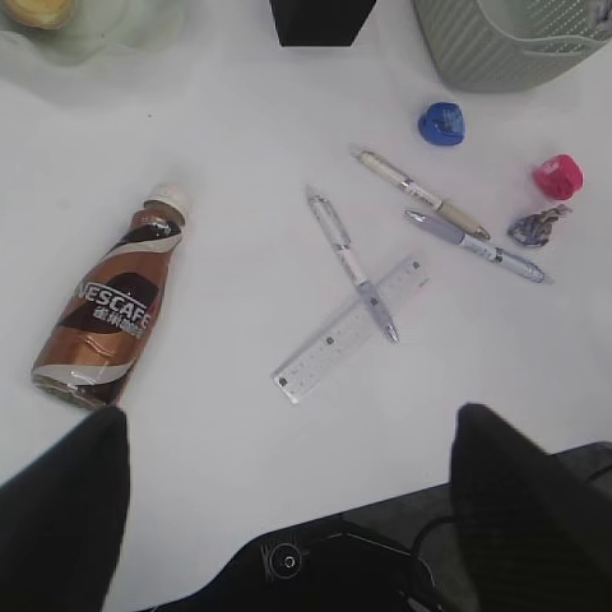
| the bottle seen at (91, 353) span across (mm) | 54 |
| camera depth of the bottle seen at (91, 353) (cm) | 38.8 |
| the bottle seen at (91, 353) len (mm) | 166 |
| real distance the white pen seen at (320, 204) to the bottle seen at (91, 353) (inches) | 9.0 |
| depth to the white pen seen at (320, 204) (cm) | 52.1 |
